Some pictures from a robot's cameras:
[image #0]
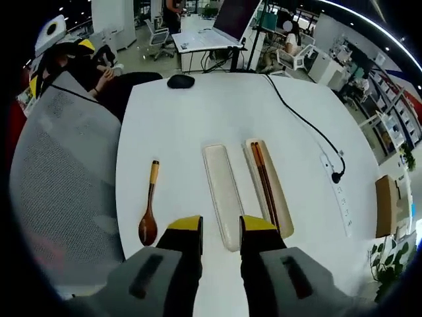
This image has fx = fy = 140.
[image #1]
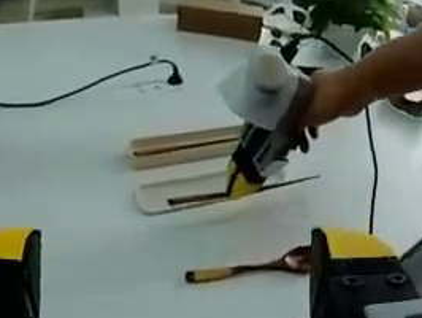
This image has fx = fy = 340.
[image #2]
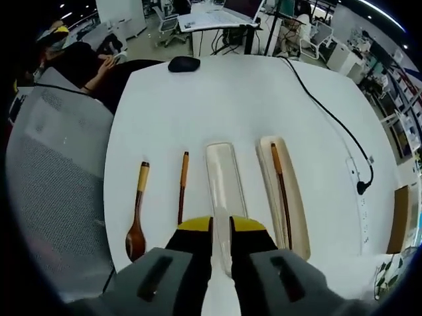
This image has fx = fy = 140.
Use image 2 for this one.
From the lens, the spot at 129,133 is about 10.8 inches away.
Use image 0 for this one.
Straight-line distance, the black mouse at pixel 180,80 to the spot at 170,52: 105.6 inches.
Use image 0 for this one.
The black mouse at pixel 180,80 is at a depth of 16.6 inches.
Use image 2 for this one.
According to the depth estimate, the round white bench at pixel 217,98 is 11.9 inches from the camera.
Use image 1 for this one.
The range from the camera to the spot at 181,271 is 15.4 inches.
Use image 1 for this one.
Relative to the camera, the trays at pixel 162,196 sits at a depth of 19.2 inches.
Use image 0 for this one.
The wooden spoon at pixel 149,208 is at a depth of 9.5 inches.
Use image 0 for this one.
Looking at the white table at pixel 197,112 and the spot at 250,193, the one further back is the white table at pixel 197,112.
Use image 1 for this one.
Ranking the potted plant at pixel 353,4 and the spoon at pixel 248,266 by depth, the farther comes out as the potted plant.
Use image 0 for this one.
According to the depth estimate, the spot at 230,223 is 9.9 inches from the camera.
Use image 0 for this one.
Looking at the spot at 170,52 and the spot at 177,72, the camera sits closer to the spot at 177,72.
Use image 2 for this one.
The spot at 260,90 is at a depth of 12.4 inches.
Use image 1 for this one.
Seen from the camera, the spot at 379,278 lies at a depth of 3.3 inches.
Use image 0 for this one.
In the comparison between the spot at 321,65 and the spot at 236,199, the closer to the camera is the spot at 236,199.
